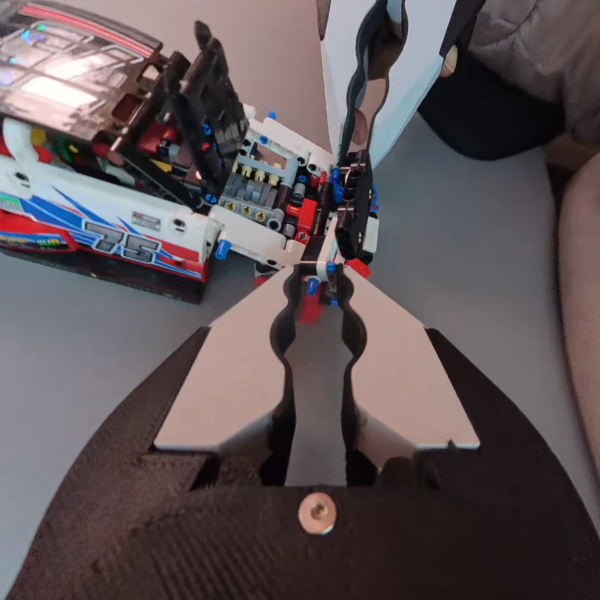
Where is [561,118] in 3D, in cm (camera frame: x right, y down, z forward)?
(27.6, -19.1, 31.2)

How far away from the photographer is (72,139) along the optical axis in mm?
125

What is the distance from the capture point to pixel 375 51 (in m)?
0.193

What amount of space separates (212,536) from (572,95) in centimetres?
42.7

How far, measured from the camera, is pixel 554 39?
0.243 meters

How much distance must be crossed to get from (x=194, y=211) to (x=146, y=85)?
0.186 ft

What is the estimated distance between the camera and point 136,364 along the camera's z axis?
0.162m

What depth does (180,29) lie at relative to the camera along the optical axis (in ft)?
0.872

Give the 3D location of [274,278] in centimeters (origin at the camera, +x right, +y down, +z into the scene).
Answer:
(-0.9, -0.8, 12.0)

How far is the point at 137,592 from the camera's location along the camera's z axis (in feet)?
0.144

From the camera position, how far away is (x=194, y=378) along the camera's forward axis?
0.080 meters

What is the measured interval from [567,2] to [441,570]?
0.366m

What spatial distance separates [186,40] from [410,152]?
0.679 feet

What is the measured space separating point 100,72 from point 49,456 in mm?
163

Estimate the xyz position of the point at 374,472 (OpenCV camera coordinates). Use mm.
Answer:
(40, 90, 163)

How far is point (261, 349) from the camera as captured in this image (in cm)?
8.8

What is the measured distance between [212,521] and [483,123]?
1.154 ft

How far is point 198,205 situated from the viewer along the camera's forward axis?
15.6 cm
